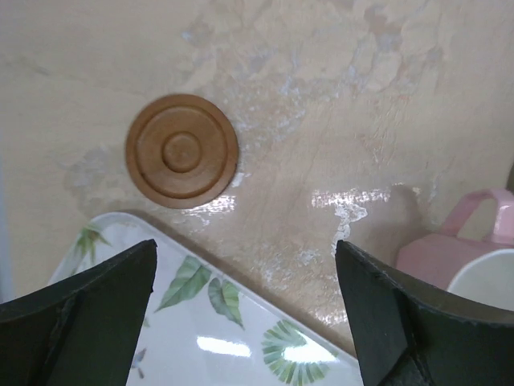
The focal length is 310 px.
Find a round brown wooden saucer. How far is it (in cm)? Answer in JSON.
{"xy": [181, 146], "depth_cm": 30.2}
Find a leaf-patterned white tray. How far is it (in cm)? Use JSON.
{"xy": [210, 333], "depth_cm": 30.7}
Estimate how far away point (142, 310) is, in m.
0.129
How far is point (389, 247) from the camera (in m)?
0.301
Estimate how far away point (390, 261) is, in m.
0.302
